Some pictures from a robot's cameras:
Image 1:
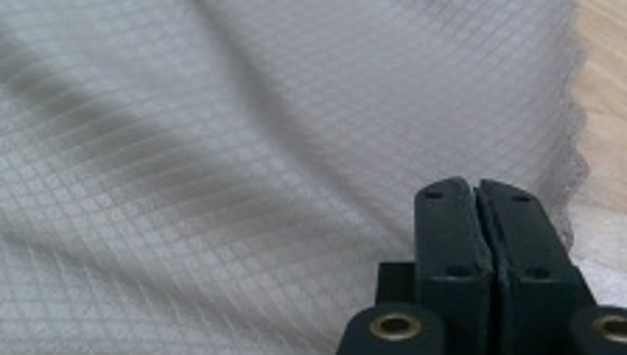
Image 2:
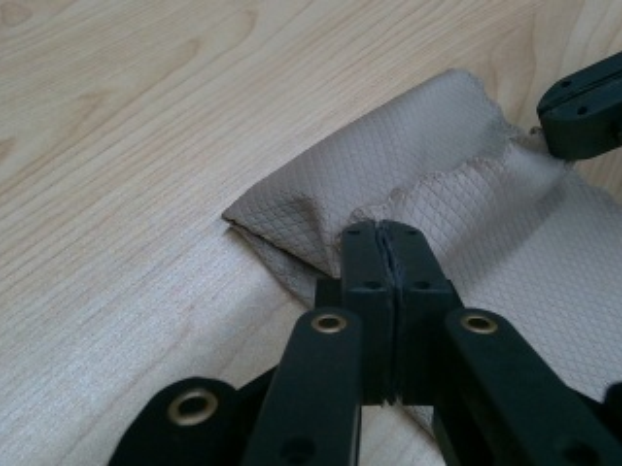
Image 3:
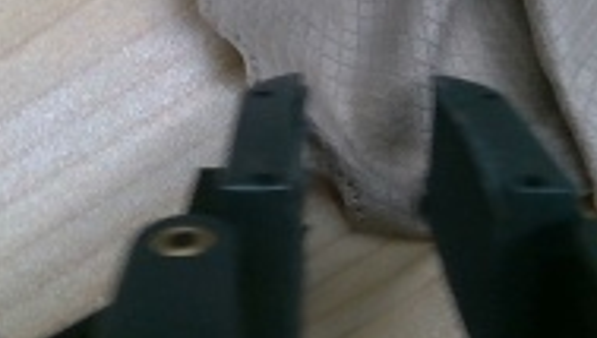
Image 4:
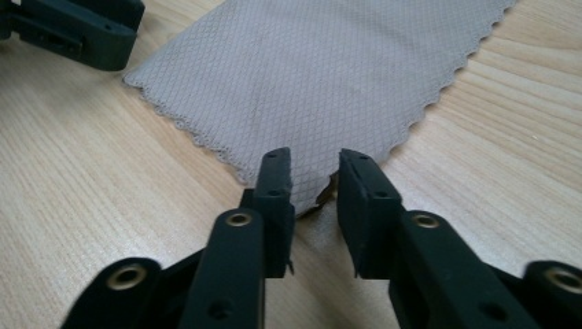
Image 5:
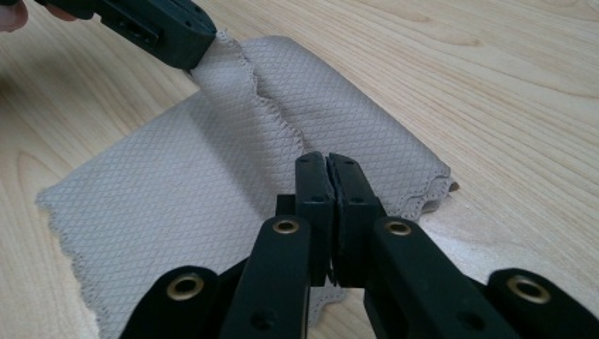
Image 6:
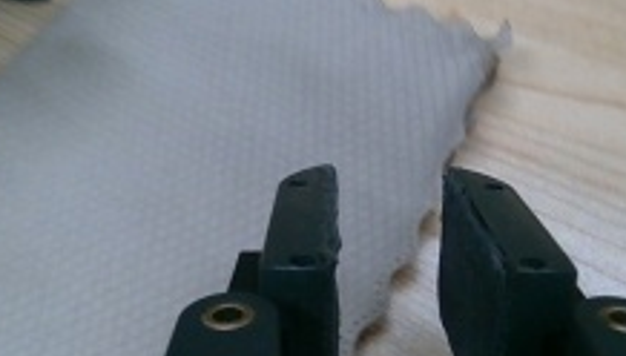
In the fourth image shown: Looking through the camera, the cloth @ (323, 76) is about 143 mm away.
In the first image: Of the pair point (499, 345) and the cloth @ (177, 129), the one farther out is the cloth @ (177, 129).
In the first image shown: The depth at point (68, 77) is 125 mm.
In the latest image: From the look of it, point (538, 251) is 71 mm from the camera.
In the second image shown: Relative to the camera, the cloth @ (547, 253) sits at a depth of 154 mm.
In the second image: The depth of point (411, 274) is 79 mm.
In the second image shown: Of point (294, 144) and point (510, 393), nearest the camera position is point (510, 393).
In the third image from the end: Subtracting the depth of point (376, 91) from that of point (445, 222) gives -70 mm.
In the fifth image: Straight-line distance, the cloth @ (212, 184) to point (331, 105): 66 mm.
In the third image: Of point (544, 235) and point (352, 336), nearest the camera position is point (544, 235).
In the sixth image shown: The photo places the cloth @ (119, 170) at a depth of 160 mm.
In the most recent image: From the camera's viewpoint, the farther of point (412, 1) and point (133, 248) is point (412, 1).
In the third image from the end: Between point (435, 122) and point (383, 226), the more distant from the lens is point (435, 122).
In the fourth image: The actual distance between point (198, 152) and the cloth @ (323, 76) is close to 68 mm.
